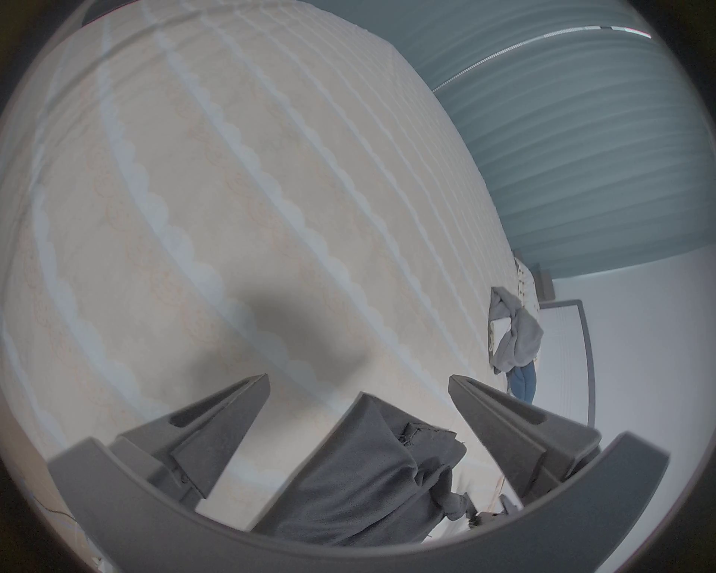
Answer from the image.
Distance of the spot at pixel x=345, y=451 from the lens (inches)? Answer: 4.9 inches.
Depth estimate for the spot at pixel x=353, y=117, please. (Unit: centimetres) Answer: 20.9 centimetres.
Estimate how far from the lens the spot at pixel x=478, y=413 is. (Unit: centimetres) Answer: 6.0 centimetres.
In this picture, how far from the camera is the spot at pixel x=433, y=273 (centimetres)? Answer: 26.3 centimetres.
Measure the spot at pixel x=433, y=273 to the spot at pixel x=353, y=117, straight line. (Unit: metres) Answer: 0.245 metres.
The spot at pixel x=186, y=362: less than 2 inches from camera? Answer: No.
